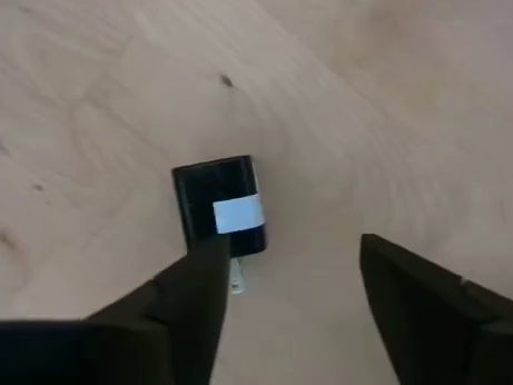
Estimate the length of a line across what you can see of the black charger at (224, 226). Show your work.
True size ≈ 3.2 cm
Endpoints: (183, 235), (263, 218)
Size in pixels = √((263 - 183)² + (235 - 218)²) = 82 px
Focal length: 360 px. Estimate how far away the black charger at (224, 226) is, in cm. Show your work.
Depth = focal length × true size / size in pixels = 360 × 3.2 / 82 = 14.0 cm
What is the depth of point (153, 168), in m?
0.170
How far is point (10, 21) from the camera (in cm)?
16.5
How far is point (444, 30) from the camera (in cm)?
15.9
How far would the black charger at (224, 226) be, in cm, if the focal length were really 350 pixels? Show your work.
Depth = focal length × true size / size in pixels = 350 × 3.2 / 82 = 13.7 cm
